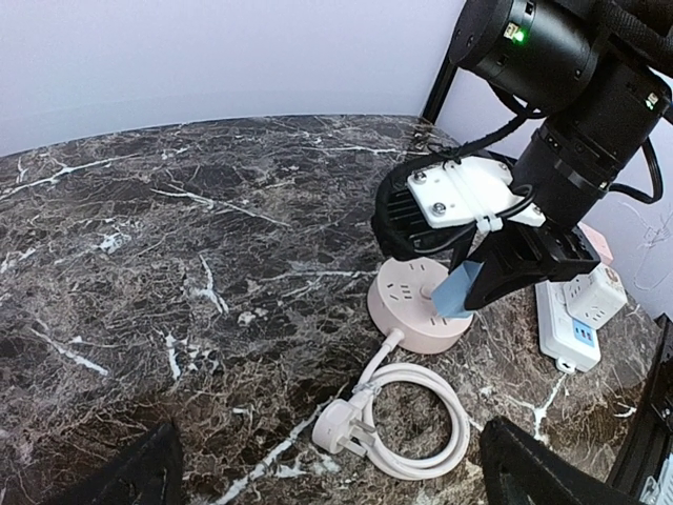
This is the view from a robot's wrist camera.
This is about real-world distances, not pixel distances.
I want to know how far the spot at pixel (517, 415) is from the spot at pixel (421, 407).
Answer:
0.103 meters.
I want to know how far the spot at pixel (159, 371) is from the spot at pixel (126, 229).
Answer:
0.164 meters.
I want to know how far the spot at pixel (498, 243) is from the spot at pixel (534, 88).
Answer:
0.097 meters.
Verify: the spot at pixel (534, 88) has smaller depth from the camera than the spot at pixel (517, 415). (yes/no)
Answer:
Yes.
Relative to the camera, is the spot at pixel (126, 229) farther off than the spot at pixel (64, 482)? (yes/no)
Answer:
Yes.
